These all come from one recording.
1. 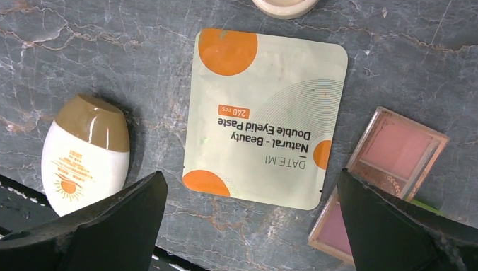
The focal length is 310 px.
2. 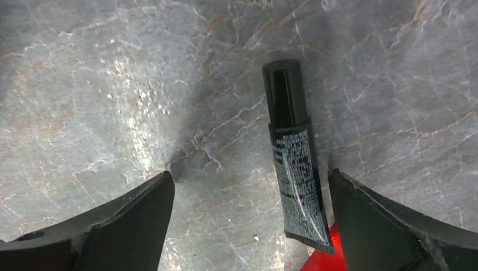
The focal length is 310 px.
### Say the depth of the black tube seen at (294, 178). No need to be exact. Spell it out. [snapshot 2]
One hundred thirty-two millimetres

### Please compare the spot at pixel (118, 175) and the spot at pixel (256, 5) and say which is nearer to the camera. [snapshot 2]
The spot at pixel (256, 5)

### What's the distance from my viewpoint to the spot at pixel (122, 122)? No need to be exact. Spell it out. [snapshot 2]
One hundred forty-six millimetres

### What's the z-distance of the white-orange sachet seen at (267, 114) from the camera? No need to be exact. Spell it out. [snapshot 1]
Two hundred three millimetres

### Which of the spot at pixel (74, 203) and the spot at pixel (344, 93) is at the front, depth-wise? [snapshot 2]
The spot at pixel (344, 93)

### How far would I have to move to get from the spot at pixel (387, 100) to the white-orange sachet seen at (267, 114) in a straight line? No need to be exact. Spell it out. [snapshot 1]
Seventy-seven millimetres

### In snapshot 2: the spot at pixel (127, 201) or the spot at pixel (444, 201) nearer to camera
The spot at pixel (127, 201)

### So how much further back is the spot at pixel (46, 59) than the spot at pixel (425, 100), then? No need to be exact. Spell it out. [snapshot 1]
Forty-three millimetres

